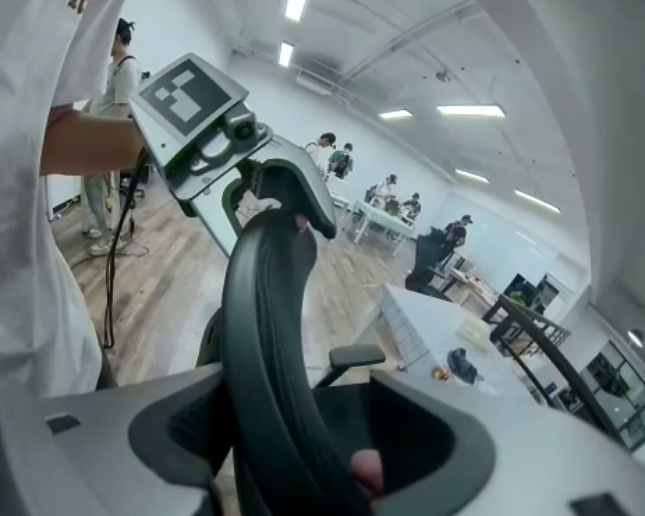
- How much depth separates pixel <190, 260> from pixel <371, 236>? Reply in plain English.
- Something like 11.6 feet.
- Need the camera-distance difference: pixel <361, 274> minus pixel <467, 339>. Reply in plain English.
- Something like 6.7 feet.
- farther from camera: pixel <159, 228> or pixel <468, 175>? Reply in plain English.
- Pixel <468, 175>, it's more distant.
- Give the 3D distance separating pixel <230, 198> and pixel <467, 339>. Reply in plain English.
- 4.5 feet or so.
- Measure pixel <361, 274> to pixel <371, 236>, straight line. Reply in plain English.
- About 7.8 feet apart.
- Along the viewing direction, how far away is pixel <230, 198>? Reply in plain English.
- 0.6 feet.
